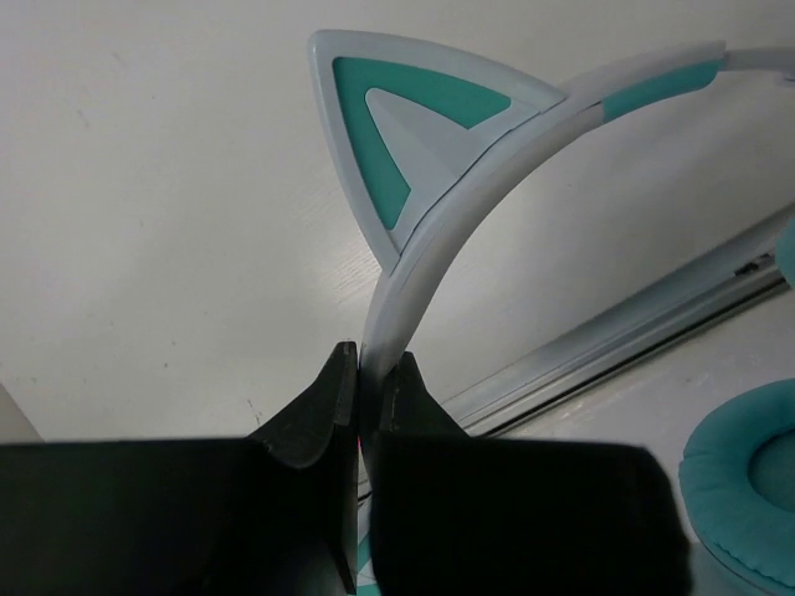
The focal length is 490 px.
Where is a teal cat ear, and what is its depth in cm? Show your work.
Pixel: (413, 111)
Opposite edges: (325, 31), (464, 171)
Size in the image = √((464 - 325)² + (171 - 31)²) = 197 px
Physical size ≈ 3.9 cm
Depth = focal length × physical size / size in the image = 490 × 3.9 / 197 = 9.7 cm
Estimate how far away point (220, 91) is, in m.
0.373
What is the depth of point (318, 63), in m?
0.098
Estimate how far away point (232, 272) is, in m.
0.408
